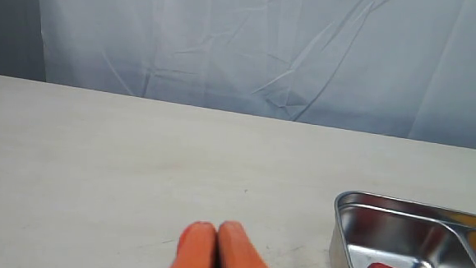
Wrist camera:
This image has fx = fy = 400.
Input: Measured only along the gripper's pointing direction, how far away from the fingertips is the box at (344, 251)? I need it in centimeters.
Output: 19.3 cm
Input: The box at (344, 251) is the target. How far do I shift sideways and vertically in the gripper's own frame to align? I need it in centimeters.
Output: right by 11.1 cm, down by 13.3 cm
